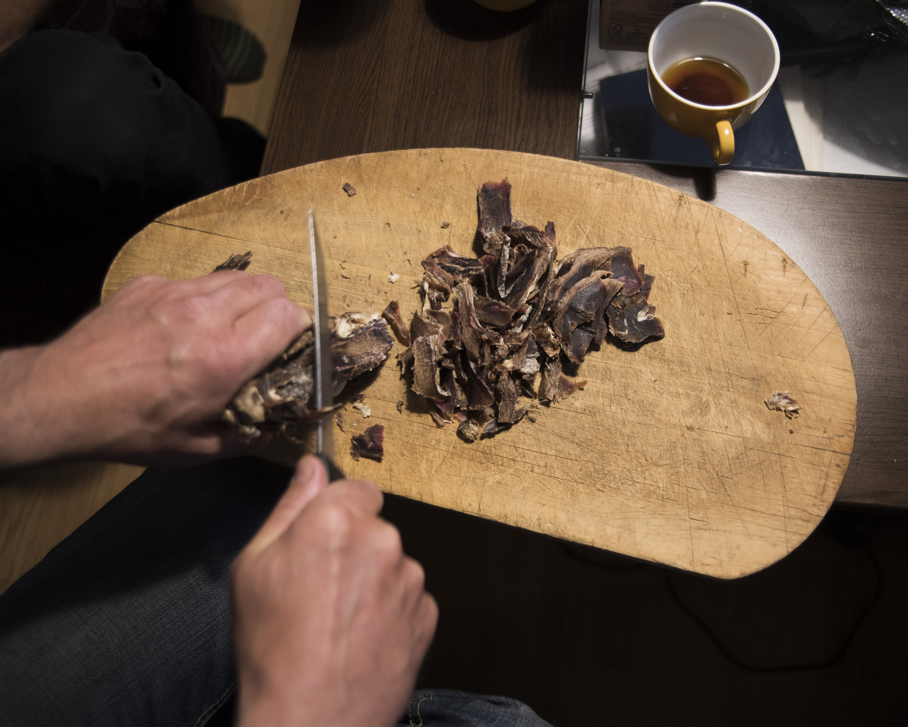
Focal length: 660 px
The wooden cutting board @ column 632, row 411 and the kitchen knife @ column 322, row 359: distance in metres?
About 0.203 metres.
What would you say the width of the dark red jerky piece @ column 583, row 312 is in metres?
Approximately 0.027 metres.
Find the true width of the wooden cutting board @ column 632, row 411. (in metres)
Something like 0.242 metres.
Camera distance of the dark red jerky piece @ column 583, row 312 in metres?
It's 0.430 metres away.
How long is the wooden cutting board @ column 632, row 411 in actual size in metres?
I'd put the wooden cutting board @ column 632, row 411 at 0.467 metres.
